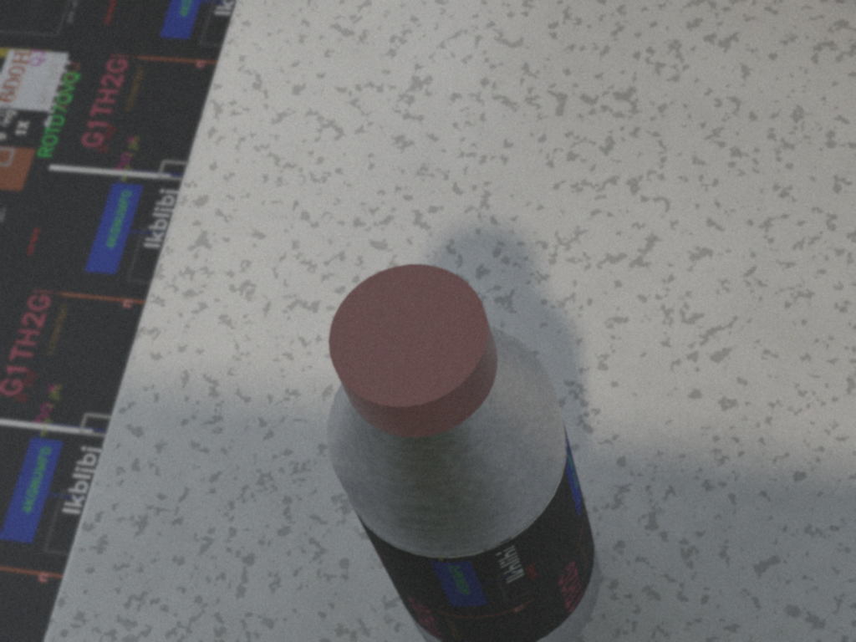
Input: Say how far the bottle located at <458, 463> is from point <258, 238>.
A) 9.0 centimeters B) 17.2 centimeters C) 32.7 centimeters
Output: B
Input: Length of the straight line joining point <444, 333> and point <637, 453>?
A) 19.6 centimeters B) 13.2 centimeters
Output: B
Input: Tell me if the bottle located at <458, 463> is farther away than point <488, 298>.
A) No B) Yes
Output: A
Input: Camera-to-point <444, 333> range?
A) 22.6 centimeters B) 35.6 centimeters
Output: B
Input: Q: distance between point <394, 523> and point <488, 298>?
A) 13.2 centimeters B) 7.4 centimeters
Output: A
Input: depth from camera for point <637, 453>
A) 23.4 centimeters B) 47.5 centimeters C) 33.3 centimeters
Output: B
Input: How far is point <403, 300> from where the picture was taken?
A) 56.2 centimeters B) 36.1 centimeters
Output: B
